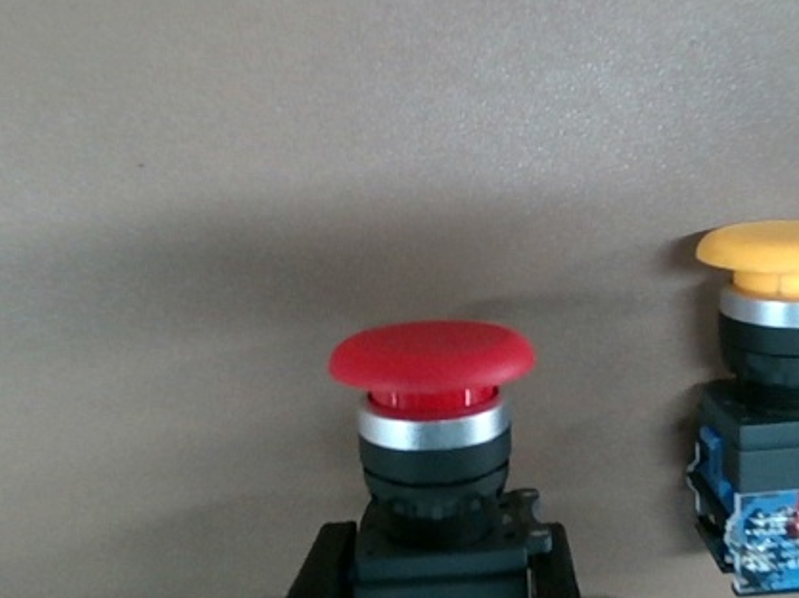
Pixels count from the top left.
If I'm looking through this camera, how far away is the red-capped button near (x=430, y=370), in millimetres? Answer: Close to 129mm.
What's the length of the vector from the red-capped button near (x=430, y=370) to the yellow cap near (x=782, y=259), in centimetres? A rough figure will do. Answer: 7cm
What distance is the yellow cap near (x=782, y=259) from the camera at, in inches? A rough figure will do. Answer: Around 6in.
